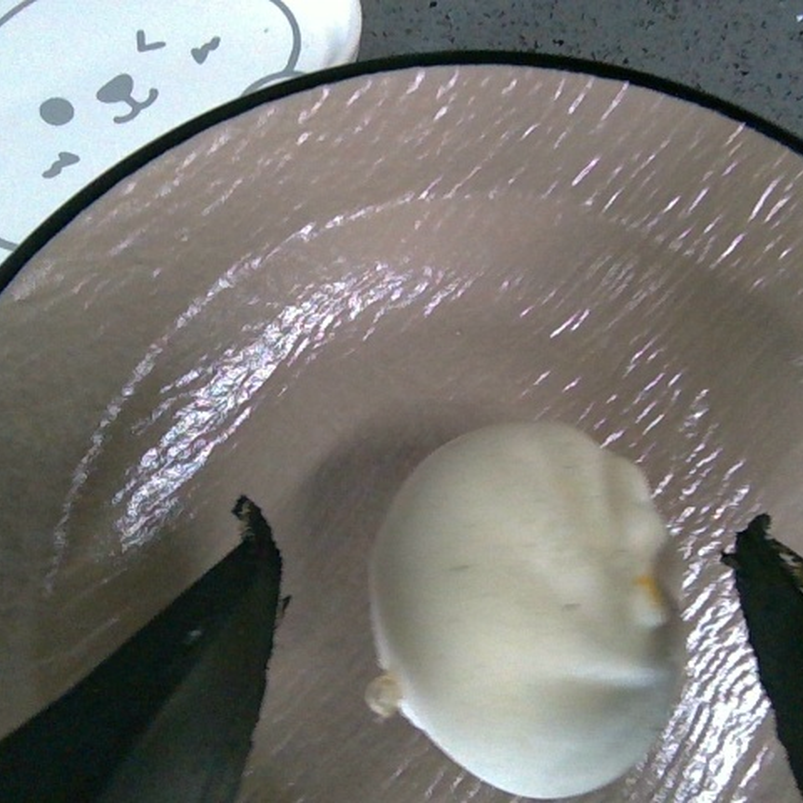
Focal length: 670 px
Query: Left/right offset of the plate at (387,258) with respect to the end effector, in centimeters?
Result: left by 2.0 cm
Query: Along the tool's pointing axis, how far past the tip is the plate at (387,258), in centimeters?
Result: approximately 6.5 cm
